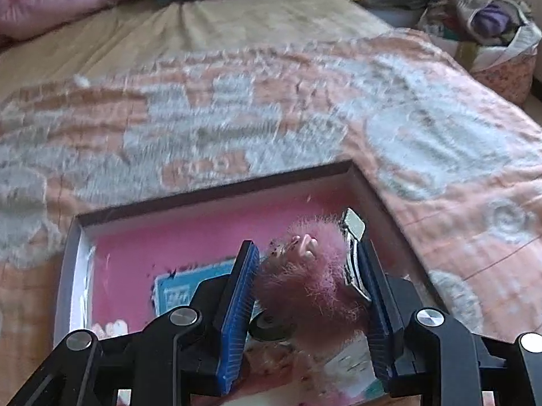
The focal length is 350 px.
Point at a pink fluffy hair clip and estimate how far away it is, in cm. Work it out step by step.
Position in the image: (300, 283)
Endpoints: (260, 303), (345, 276)
Apparent span = sqrt((345 - 260)**2 + (303 - 276)**2) = 89 px
Physical span ~ 2.5 cm
Depth = focal length * physical span / apparent span = 350 * 2.5 / 89 = 9.8 cm
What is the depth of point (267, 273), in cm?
9.7
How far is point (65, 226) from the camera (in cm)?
32.4
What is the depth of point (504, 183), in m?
0.384
